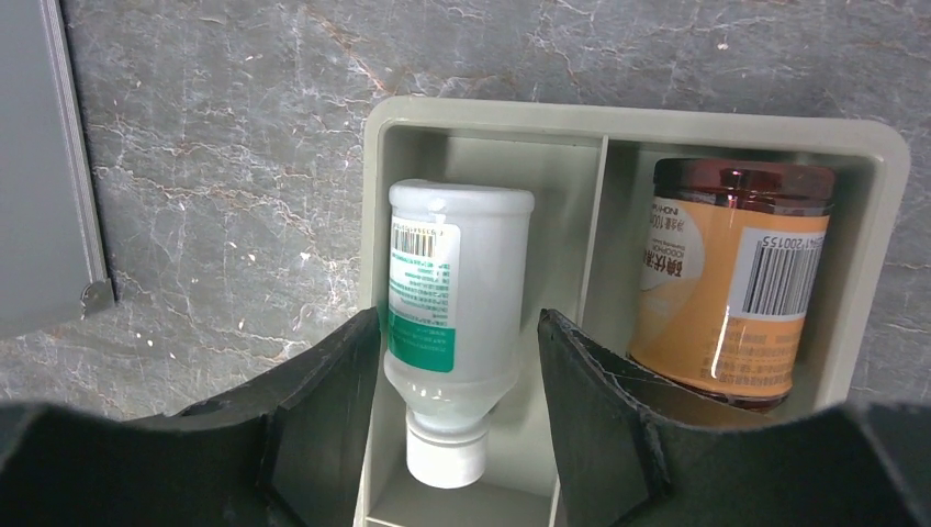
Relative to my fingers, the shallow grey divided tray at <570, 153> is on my right.
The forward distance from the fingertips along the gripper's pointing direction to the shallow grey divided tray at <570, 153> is 5.3 cm.
